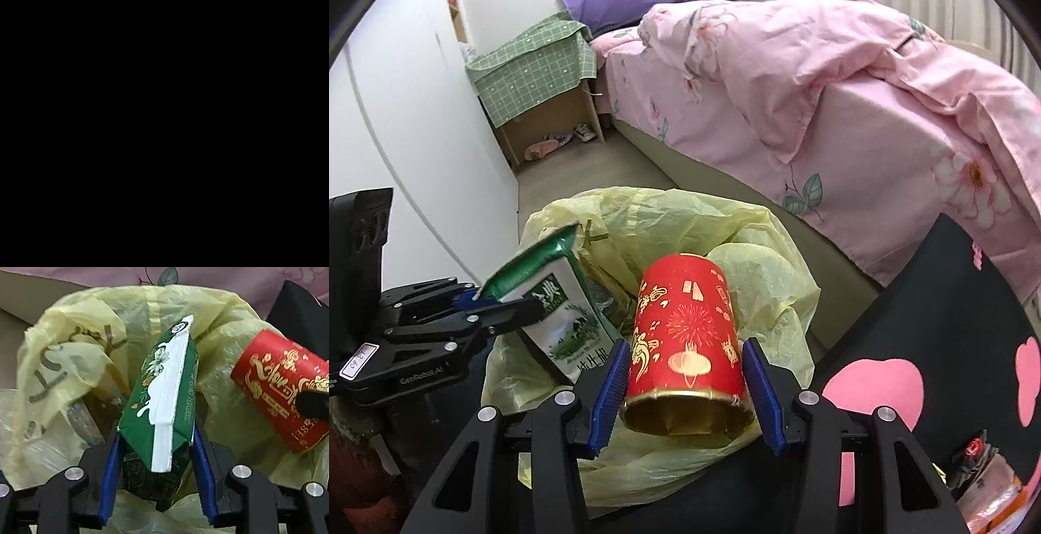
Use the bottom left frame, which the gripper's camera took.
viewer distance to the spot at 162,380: 104 mm
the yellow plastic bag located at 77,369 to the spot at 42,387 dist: 24 mm
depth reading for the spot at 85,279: 512 mm
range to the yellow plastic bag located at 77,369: 140 mm
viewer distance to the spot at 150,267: 447 mm
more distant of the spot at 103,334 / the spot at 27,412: the spot at 103,334
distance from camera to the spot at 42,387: 128 mm
